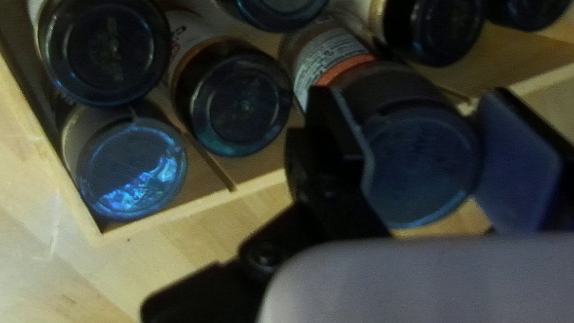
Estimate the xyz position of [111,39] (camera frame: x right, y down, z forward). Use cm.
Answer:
(-5.8, -4.0, 16.7)

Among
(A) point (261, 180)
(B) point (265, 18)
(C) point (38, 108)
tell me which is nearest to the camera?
(B) point (265, 18)

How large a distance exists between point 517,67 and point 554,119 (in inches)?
9.75

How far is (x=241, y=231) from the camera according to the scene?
0.388m

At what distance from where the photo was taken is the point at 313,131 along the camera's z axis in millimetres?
162

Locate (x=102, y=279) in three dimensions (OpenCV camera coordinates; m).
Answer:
(-0.122, 0.079, 0.346)

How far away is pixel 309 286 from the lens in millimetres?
90

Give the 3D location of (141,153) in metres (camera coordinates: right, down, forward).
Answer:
(-0.052, -0.002, 0.185)

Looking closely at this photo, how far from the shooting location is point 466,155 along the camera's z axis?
0.535ft

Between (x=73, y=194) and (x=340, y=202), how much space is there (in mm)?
161

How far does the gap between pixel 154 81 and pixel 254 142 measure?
0.044 metres

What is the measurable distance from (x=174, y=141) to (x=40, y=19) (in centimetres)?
6.3

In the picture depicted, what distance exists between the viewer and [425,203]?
0.172m

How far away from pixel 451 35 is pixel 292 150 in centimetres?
12.0

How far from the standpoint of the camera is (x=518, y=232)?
14.8 cm

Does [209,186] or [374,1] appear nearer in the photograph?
[374,1]

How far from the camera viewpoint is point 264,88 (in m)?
0.192

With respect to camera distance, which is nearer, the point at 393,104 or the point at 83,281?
the point at 393,104

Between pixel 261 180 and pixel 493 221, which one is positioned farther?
pixel 261 180

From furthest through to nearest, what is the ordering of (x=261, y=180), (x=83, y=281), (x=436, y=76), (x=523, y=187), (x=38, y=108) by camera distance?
1. (x=83, y=281)
2. (x=436, y=76)
3. (x=261, y=180)
4. (x=38, y=108)
5. (x=523, y=187)

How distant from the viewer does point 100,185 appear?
18.3 cm

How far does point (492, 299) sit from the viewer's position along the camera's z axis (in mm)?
86

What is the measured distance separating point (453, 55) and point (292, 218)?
15.2 cm
